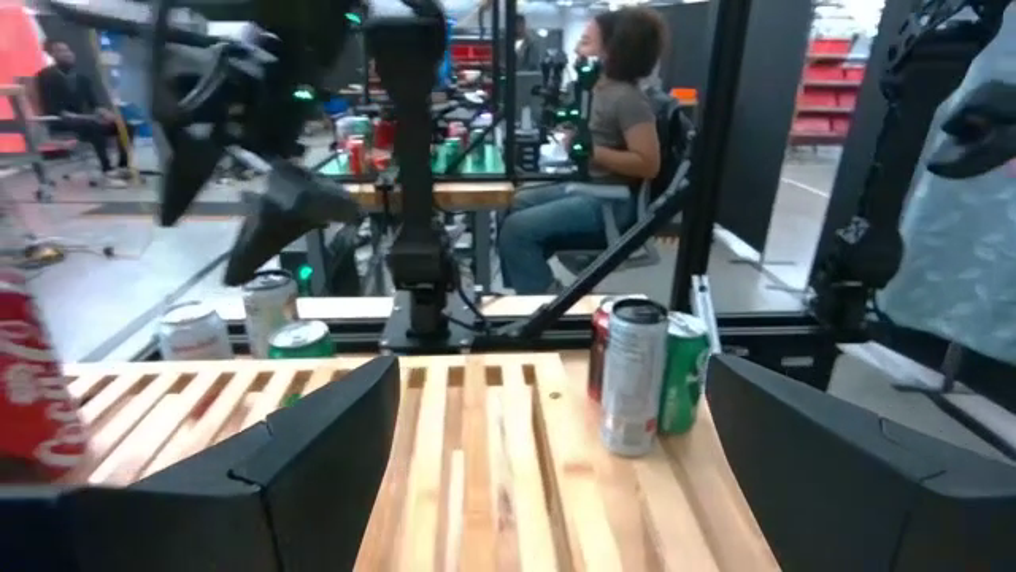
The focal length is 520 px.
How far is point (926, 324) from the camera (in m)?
2.285
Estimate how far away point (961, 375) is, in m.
2.255
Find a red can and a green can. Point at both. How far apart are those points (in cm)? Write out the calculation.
Red can: pixel (43, 436), depth ≈ 28.3 cm
Green can: pixel (686, 328), depth ≈ 53.7 cm
Offset across the image ≈ 44.5 cm
Depth offset = 53.7 − 28.3 = 25.4 cm
Total distance = √(offset across the image² + depth offset²) = √(44.5² + 25.4²) = 51.2 cm
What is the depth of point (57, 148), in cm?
416.8
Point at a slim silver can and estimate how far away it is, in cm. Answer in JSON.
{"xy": [270, 291], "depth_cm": 55.5}
